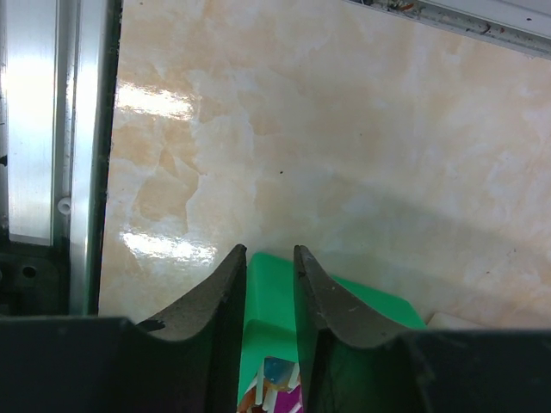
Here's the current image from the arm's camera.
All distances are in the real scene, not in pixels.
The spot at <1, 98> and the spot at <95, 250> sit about 9 centimetres from each other.
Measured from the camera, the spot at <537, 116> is 19 centimetres away.
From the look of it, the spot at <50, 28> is 16 centimetres from the camera.
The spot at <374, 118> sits 19 centimetres from the camera.
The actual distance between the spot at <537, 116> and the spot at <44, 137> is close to 25 centimetres.
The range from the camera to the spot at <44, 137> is 17 centimetres.
